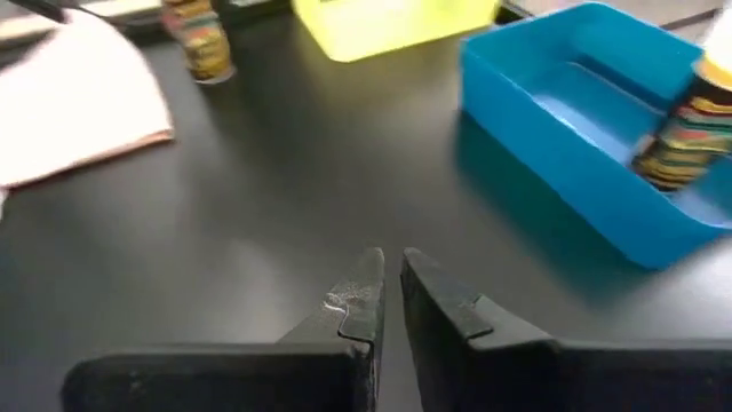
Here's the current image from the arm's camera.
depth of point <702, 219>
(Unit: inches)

roughly 11.5 inches

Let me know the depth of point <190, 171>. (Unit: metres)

roughly 0.353 metres

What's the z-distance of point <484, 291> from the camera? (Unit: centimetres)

roughly 26.5 centimetres

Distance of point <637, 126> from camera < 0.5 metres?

yes

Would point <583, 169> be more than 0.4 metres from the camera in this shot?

no

